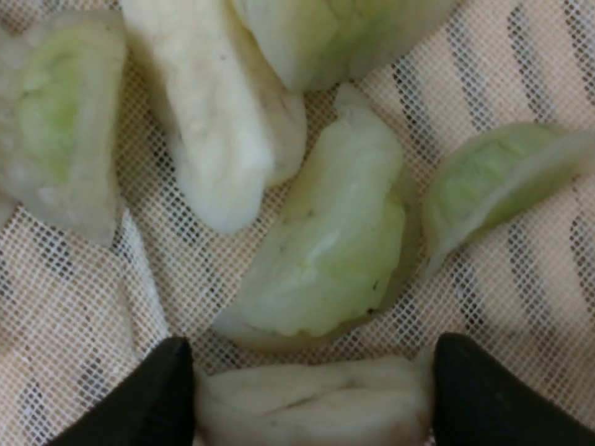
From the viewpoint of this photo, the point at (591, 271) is 5 in away.
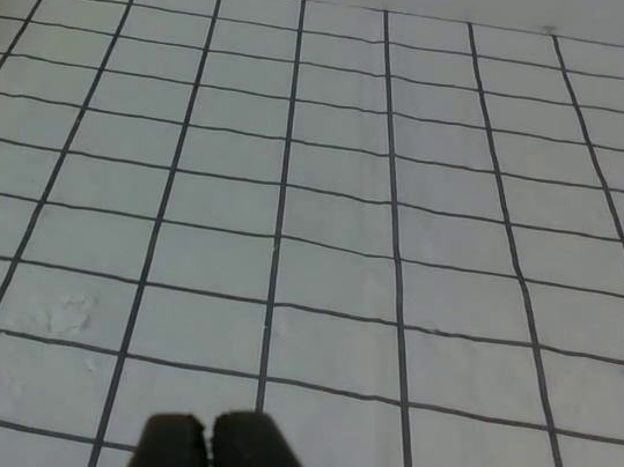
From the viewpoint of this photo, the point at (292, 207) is 17 in away.
